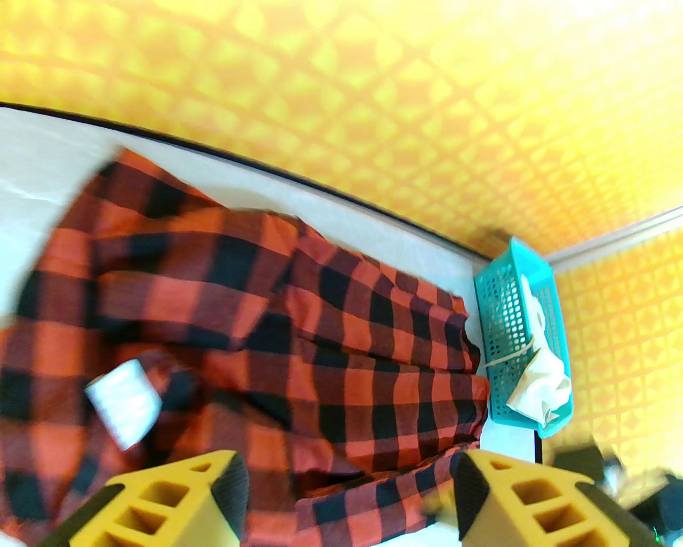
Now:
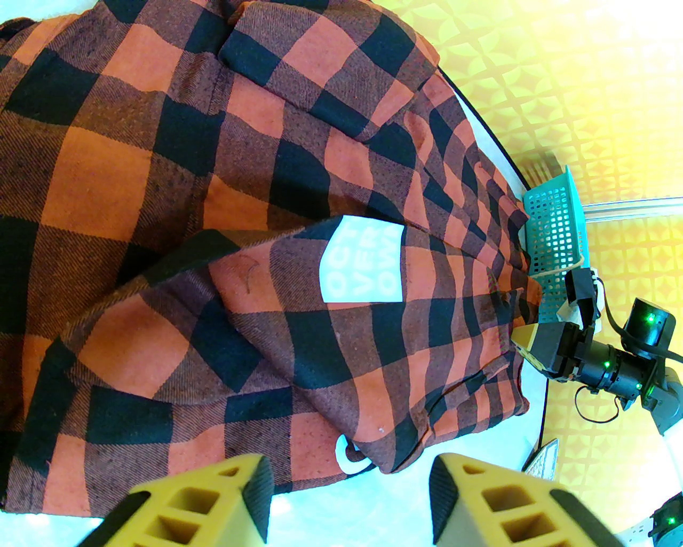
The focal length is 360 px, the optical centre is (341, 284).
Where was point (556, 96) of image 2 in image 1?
[478, 182]
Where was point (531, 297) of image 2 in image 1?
[479, 393]
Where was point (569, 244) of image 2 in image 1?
[520, 325]
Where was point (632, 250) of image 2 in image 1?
[608, 288]
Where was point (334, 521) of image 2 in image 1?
out of view
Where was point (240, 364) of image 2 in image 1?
hidden
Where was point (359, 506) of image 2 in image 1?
out of view
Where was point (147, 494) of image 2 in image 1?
on the gripper
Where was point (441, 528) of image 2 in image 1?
on the gripper
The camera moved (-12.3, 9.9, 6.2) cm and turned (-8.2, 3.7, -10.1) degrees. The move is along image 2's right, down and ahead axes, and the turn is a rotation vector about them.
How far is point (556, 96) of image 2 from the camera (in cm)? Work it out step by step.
In image 1: (478, 182)
Lens distortion: too large to triangulate
Estimated depth ≈ 38.6 cm
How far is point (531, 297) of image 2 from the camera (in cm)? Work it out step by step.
In image 1: (479, 393)
Lens distortion: too large to triangulate
Estimated depth ≈ 45.7 cm
